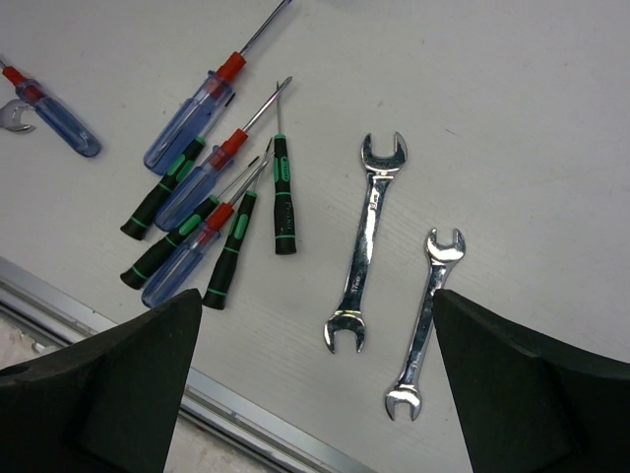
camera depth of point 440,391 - 30.4 centimetres
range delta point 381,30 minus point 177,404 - 20.4 centimetres
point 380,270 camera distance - 31.2 centimetres
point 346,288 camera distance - 31.1 centimetres
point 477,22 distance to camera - 32.8 centimetres
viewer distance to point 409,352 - 30.6 centimetres
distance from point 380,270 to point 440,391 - 10.6 centimetres
